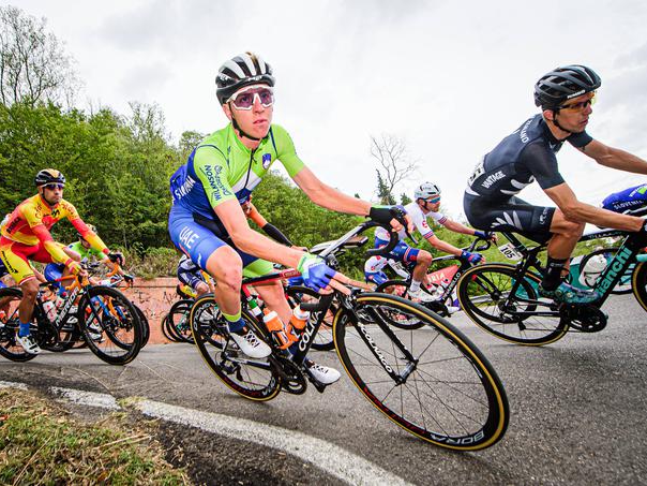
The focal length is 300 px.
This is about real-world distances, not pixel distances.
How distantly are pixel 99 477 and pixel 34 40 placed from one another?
95.3 feet

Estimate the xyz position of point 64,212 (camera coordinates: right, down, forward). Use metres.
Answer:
(-4.31, -0.50, 4.70)

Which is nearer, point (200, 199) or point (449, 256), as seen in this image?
point (200, 199)

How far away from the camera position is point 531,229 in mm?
3148

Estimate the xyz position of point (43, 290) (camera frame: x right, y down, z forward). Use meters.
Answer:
(-4.72, 0.79, 4.74)

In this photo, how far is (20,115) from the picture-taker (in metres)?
13.0

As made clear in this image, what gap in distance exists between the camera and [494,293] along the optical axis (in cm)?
390

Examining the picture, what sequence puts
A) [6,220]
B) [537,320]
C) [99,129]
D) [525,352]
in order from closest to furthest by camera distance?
[525,352], [537,320], [6,220], [99,129]

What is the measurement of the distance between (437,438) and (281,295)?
60.4 inches

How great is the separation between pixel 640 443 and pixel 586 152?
2883mm

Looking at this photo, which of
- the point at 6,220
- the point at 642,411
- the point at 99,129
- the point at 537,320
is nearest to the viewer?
the point at 642,411

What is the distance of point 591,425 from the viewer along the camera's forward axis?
5.99ft

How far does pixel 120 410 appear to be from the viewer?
204 cm

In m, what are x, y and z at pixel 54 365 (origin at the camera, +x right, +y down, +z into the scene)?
(-3.15, 1.42, 3.29)

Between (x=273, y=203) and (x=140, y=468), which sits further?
(x=273, y=203)

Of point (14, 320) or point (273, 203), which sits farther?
point (273, 203)

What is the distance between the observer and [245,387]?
8.50 feet

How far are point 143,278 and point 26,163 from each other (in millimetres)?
9727

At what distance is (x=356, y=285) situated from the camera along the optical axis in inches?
74.5

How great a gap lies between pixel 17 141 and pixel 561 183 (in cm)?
1927

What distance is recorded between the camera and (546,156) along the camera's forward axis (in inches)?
110

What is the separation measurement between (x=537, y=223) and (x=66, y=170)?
17790 millimetres

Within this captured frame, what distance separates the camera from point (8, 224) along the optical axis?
4.37 metres
